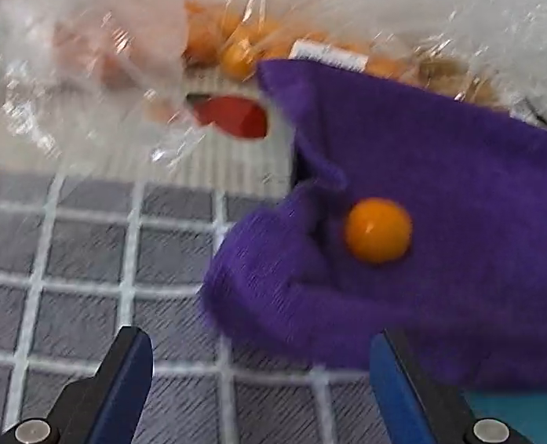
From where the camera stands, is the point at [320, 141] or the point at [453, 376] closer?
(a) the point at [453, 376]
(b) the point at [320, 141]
(a) the point at [453, 376]
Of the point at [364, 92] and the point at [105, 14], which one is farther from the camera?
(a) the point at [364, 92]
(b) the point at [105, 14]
(a) the point at [364, 92]
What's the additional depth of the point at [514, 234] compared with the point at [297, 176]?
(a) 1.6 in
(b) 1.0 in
(a) 1.6 in
